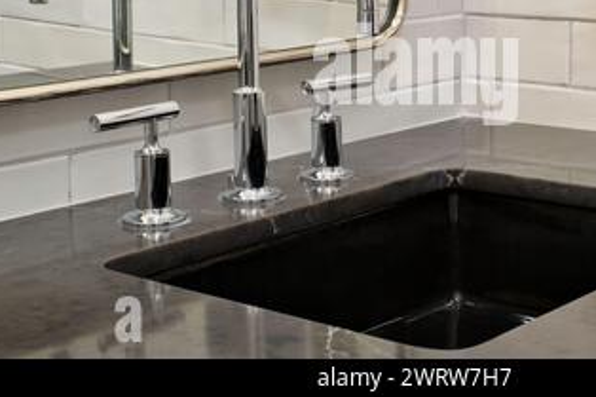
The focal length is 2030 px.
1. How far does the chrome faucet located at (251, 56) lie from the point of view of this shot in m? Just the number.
1.55
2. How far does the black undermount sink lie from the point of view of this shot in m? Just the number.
1.69
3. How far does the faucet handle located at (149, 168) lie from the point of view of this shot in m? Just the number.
1.48
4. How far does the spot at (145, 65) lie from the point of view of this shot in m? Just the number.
1.57
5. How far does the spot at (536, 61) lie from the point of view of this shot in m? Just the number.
1.87
